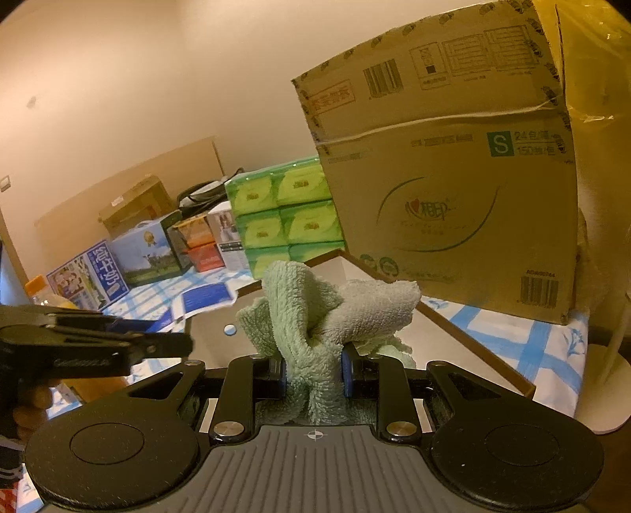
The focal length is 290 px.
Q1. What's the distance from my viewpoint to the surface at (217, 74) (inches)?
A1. ~56.5in

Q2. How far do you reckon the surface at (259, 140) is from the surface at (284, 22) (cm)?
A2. ~68.4cm

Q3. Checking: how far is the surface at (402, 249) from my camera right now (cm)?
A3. ~45.8cm

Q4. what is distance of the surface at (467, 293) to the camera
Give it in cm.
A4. ~40.0cm

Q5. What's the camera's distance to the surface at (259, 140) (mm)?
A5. ~1499mm

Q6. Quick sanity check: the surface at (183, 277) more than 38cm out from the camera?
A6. Yes

